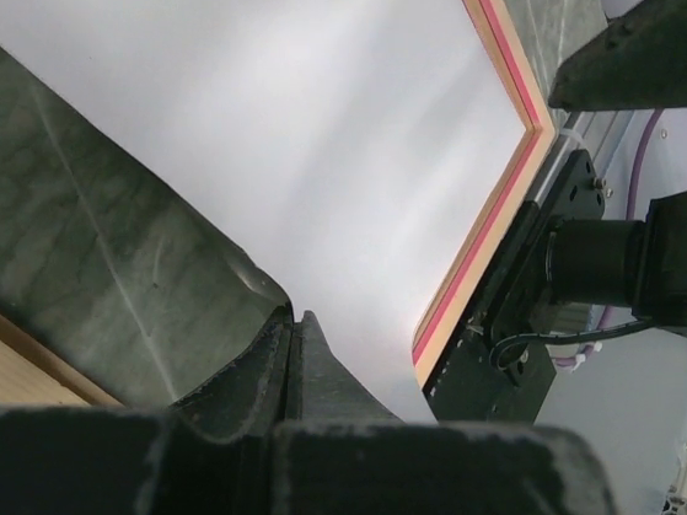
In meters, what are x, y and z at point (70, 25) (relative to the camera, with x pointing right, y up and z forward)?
(-0.095, 0.081, 0.178)

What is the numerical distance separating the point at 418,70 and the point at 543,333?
8.56 inches

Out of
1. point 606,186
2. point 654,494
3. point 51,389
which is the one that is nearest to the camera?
point 51,389

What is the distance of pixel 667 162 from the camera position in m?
0.605

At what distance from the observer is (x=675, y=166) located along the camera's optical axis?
2.025 feet

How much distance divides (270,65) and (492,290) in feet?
0.706

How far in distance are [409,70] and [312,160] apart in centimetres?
8.9

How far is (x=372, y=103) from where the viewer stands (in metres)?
0.279

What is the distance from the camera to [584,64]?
13.8 cm

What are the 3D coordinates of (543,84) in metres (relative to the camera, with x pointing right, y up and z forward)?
(0.154, 0.134, 0.415)

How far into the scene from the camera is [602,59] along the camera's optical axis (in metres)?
0.136

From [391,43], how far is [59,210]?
0.191 meters

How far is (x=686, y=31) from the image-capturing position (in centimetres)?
13.2

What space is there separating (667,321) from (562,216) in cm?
11.2

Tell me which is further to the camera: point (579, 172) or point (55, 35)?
point (579, 172)

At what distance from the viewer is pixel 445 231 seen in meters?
0.322

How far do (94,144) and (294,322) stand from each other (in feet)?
0.363

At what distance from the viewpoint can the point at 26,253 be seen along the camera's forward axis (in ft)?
0.564

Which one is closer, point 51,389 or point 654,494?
point 51,389

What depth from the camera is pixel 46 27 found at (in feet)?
0.568

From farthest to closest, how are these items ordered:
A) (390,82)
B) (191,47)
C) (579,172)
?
(579,172)
(390,82)
(191,47)

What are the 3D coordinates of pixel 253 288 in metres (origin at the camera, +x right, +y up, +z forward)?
(-0.040, -0.014, 0.236)

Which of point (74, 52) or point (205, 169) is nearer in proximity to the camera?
point (74, 52)
